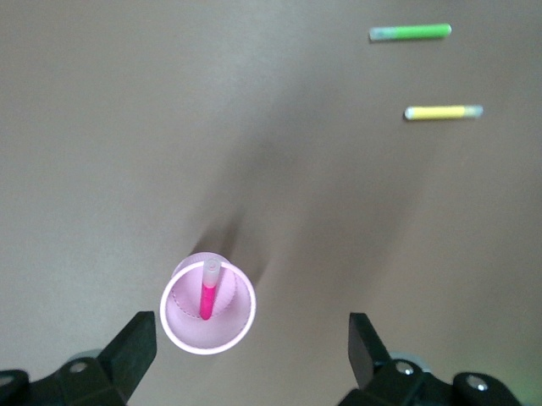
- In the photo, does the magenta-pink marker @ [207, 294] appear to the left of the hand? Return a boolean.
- true
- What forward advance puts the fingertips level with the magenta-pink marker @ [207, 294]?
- 170 millimeters
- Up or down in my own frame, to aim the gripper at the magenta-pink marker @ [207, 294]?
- down
